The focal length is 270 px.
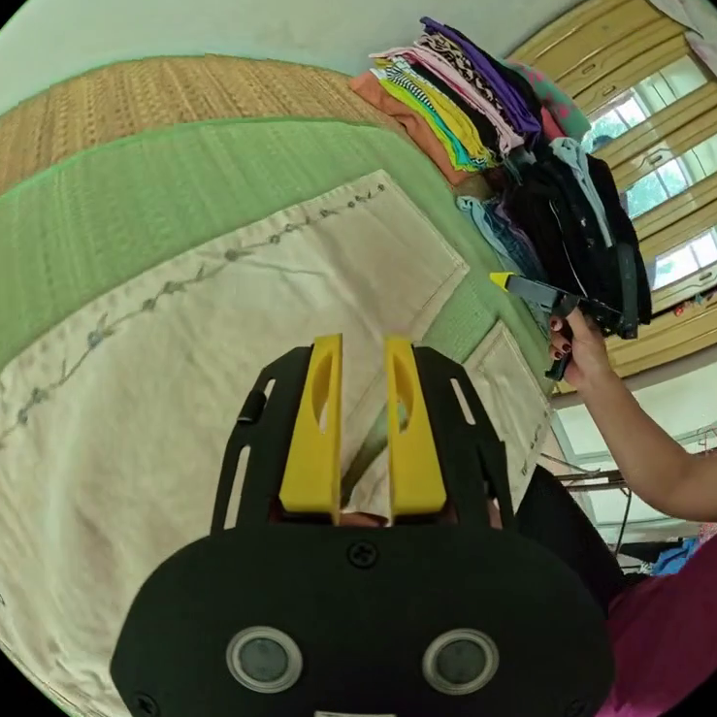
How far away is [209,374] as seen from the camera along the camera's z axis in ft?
0.942

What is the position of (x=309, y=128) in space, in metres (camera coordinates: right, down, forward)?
(-0.123, -0.555, 0.516)

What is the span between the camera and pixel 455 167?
0.767 meters

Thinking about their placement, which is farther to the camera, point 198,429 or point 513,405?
point 513,405

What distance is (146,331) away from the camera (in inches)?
10.18

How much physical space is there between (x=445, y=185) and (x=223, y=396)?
2.939ft

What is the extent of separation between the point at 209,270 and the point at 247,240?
79 millimetres

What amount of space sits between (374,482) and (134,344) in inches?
13.39

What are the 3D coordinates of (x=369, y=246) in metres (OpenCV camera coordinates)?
(0.019, -0.208, 0.485)

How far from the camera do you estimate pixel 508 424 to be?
1.796 feet

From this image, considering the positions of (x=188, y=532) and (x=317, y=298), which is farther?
(x=317, y=298)

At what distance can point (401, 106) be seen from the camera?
70.4cm

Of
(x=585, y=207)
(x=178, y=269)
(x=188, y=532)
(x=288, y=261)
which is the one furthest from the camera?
(x=585, y=207)

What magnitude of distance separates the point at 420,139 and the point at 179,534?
117.2 cm

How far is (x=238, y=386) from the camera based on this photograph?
0.988ft

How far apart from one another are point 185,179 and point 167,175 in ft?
0.115

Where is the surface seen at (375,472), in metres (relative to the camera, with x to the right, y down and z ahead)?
(0.023, 0.154, 0.351)

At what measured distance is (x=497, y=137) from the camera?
0.628 m

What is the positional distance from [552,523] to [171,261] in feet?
2.960

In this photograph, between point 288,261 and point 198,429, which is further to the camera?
point 288,261

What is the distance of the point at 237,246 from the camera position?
1.143 feet

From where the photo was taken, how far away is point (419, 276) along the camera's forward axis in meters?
0.534

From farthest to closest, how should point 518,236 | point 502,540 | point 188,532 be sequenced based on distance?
point 518,236
point 188,532
point 502,540
